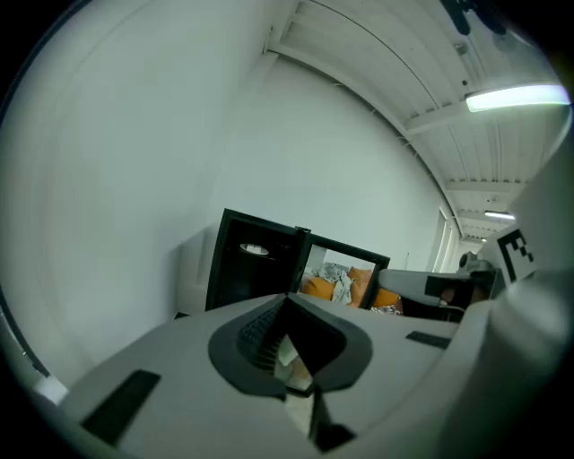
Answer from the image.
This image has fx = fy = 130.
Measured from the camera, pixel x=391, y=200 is 144.0 cm away.
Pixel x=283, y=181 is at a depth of 105.7 cm.
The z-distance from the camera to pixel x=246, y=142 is 94.5 cm.
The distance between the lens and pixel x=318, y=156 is 112.6 cm.
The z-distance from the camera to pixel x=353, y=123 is 122.4 cm.
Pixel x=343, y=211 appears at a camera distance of 123.2 cm.
